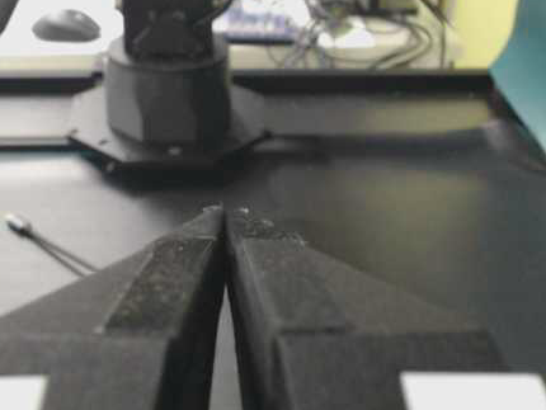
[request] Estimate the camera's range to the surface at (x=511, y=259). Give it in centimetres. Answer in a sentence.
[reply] The surface at (x=511, y=259) has a depth from the camera of 53.0 centimetres.
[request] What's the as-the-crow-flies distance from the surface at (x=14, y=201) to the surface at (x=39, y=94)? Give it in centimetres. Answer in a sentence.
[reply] A string stretched from the surface at (x=14, y=201) to the surface at (x=39, y=94) would measure 16.9 centimetres.
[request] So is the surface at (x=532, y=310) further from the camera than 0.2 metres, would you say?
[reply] yes
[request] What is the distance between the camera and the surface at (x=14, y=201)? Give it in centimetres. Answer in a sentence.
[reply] The surface at (x=14, y=201) has a depth from the camera of 57.3 centimetres.
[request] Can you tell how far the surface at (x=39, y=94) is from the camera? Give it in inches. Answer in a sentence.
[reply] Measured from the camera, the surface at (x=39, y=94) is 28.0 inches away.
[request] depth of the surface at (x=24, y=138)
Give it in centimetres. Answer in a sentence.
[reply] The distance from the camera to the surface at (x=24, y=138) is 63.4 centimetres.
